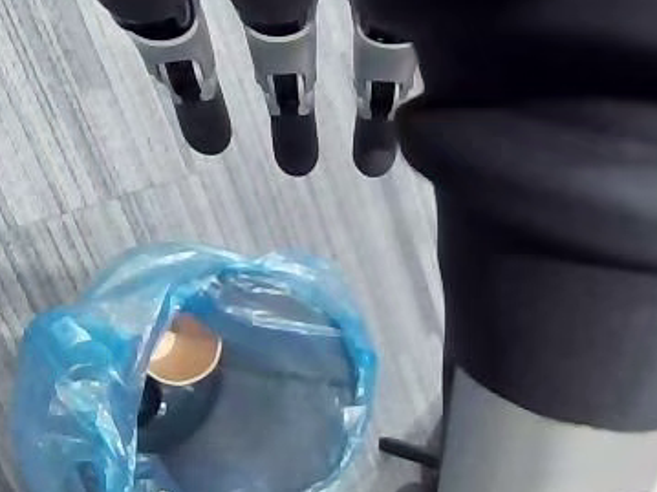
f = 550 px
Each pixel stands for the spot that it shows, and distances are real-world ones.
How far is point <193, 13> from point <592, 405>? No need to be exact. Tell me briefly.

Just about 0.10 metres.

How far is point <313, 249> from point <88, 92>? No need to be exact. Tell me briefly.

Just about 0.30 metres.

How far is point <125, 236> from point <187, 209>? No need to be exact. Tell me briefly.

Just about 0.07 metres.

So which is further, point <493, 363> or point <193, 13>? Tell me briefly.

That's point <193, 13>.

